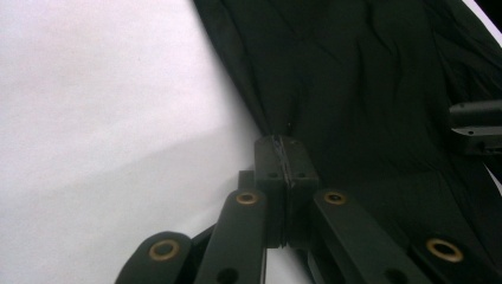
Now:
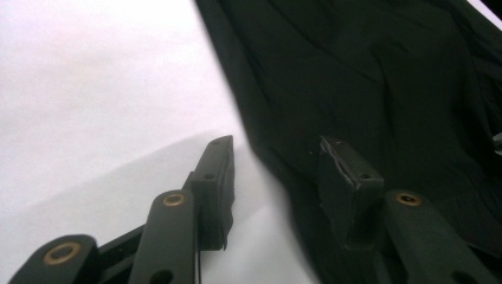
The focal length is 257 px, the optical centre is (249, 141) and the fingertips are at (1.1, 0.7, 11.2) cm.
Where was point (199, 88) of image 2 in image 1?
[192, 68]
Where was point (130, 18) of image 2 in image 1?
out of view
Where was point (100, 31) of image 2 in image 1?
[91, 7]
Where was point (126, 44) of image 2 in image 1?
[118, 22]
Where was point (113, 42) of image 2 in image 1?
[105, 19]
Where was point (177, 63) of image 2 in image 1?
[169, 43]
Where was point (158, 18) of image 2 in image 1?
out of view
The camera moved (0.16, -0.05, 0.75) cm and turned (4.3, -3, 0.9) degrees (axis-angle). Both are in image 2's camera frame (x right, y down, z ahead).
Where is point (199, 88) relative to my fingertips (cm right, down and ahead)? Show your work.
Same point in image 1: (192, 68)
Lens distortion: small
Corrected for the turn = (192, 68) rotated by (-4.3, 3, -0.9) degrees = (206, 90)
Parallax in x = 206 - 199 = 7 px, too small to triangulate
Depth ≈ 10.6 cm
Right of the camera = (x - centre x) * depth / focal length = (199 - 249) * 10.6 / 257 = -2.1 cm
Down from the camera = (y - centre y) * depth / focal length = (88 - 141) * 10.6 / 257 = -2.2 cm
From the fingertips = (right, down, depth) - fingertips = (-2.1, -2.2, 10.6) - (1.1, 0.7, 11.2) = (-3.2, -2.9, -0.6) cm
Is that point where the fingertips would close? no
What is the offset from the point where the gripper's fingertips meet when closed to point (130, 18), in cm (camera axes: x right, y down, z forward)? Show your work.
Same point in image 1: out of view, so can't triangulate
Depth ≈ 12.8 cm
Right of the camera = (x - centre x) * depth / focal length = (130 - 249) * 12.8 / 257 = -5.9 cm
Down from the camera = (y - centre y) * depth / focal length = (18 - 141) * 12.8 / 257 = -6.1 cm
From the fingertips = (right, down, depth) - fingertips = (-5.9, -6.1, 12.8) - (1.1, 0.7, 11.2) = (-7.0, -6.8, 1.6) cm
Is that point where the fingertips would close? no
